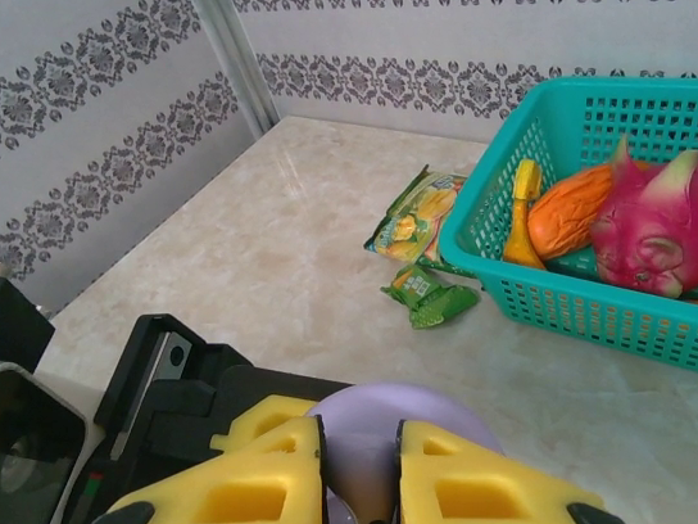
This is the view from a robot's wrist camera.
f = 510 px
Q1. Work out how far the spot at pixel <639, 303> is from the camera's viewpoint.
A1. The spot at pixel <639, 303> lies at roughly 295 millimeters from the camera.

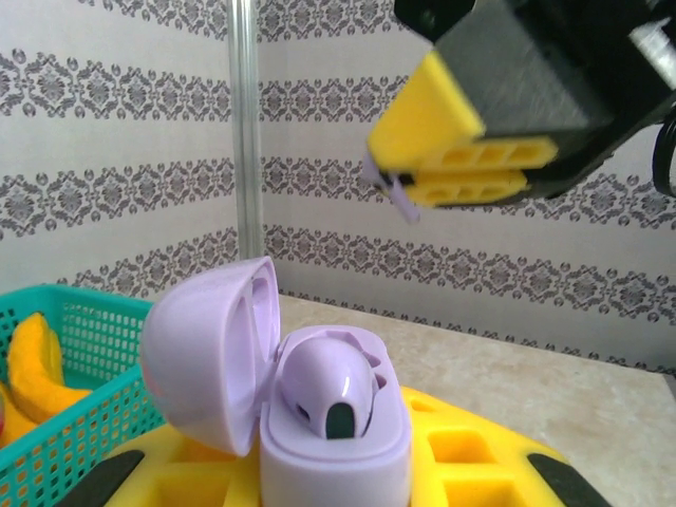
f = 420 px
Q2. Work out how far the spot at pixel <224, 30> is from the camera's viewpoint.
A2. The spot at pixel <224, 30> lies at roughly 720 millimeters from the camera.

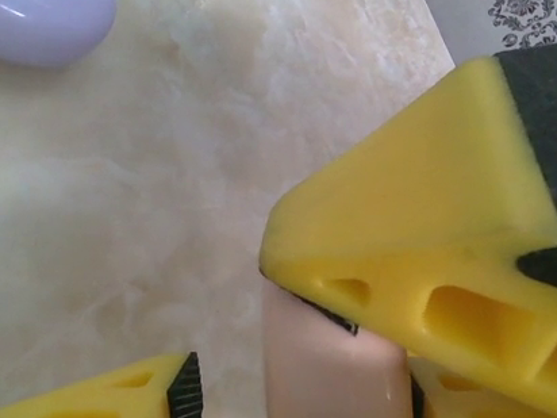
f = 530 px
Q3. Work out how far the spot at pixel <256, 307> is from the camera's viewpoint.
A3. The spot at pixel <256, 307> lies at roughly 162 millimeters from the camera.

